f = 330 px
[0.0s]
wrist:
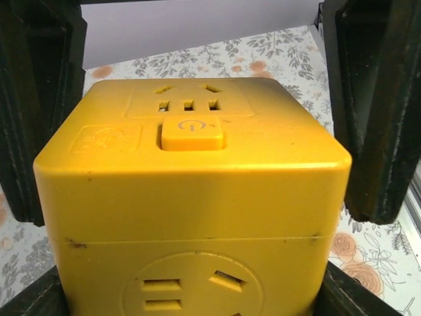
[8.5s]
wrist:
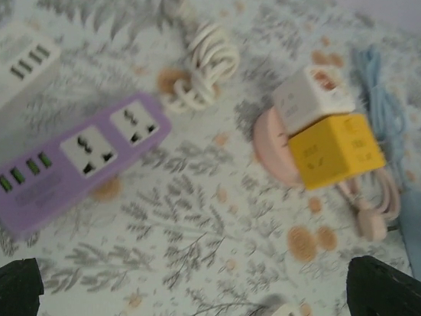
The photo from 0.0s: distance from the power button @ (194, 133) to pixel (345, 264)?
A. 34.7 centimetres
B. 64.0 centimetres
A.
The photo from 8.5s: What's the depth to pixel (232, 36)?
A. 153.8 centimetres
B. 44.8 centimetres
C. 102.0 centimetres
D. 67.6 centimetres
B.
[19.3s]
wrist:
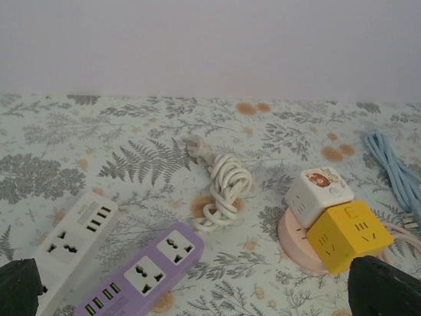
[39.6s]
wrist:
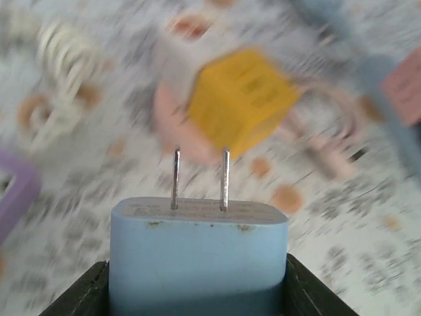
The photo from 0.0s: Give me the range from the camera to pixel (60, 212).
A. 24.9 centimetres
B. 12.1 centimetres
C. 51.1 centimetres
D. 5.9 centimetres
D.
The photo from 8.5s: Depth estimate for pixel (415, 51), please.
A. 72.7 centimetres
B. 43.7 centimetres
A.
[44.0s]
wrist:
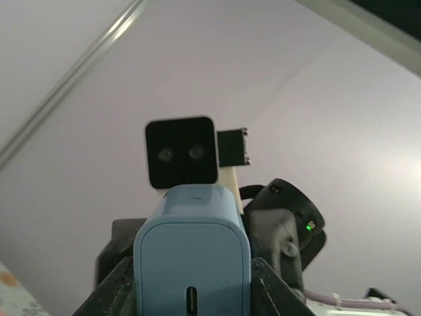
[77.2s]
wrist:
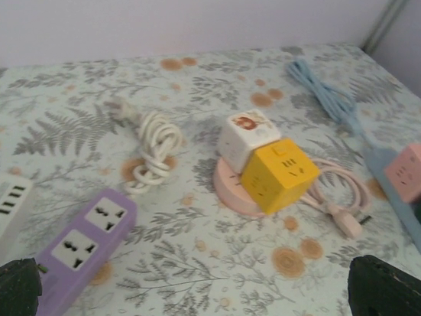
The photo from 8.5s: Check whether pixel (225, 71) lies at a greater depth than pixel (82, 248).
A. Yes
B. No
A.
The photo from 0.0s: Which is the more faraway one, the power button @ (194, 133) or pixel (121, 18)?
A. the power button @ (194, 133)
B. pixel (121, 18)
B.
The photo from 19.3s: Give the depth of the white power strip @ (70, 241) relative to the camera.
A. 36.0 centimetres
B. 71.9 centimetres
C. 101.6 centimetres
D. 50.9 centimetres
A.
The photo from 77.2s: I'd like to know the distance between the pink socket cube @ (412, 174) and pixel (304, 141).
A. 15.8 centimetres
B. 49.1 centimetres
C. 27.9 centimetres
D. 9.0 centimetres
A.
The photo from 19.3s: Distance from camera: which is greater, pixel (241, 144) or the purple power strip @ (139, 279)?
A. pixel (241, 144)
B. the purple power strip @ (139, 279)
A.
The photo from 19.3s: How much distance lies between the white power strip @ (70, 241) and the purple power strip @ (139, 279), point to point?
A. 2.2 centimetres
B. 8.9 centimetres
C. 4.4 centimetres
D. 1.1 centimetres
B.
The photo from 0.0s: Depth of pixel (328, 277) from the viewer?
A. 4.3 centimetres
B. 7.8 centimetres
B.
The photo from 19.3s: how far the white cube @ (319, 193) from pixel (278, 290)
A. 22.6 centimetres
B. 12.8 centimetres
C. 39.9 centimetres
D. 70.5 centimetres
B.
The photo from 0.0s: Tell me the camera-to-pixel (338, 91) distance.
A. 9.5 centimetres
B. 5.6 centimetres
A.
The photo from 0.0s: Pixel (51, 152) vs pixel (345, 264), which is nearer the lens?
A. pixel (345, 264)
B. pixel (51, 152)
B.
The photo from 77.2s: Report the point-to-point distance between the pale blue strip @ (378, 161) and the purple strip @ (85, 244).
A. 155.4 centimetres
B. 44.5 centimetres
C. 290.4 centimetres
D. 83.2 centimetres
B.
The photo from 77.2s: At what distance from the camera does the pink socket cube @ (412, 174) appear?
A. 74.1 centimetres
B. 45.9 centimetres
B.
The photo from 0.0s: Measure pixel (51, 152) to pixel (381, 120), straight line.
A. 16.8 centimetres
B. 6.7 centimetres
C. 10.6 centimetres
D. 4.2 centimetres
B.
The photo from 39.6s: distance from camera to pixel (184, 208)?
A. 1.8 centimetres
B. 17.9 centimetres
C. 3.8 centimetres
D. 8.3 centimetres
D.
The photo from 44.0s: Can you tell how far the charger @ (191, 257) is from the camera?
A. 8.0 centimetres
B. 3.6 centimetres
A.
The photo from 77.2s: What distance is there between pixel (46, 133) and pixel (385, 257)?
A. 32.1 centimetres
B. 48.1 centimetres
B.
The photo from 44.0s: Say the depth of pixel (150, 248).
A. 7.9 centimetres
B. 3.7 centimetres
A.
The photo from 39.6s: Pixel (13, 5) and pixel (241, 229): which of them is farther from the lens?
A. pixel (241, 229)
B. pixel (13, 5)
B.
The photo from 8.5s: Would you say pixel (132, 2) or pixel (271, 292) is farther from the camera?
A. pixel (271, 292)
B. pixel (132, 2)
B.
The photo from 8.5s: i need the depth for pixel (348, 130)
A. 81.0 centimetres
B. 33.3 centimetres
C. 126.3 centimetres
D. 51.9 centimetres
B.
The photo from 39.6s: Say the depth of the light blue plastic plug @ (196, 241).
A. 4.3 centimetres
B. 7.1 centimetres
B.
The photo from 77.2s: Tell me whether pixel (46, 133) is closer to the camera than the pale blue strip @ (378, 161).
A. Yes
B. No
A.
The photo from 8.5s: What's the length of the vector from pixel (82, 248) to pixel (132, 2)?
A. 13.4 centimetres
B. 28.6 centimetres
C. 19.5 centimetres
B.
